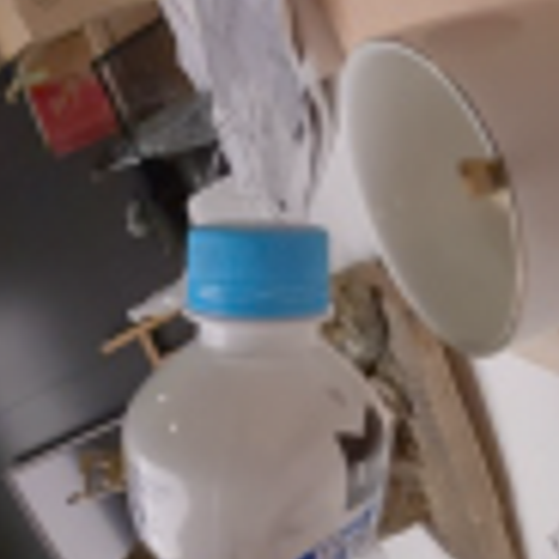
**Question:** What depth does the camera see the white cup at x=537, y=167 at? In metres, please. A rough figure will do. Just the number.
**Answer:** 0.1

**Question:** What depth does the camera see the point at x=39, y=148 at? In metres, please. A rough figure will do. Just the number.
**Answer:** 2.3

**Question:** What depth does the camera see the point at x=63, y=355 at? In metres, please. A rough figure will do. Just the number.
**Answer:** 2.3

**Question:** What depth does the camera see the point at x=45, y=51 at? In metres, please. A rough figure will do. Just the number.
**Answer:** 1.8

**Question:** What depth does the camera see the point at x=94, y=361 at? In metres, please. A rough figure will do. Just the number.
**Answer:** 2.3

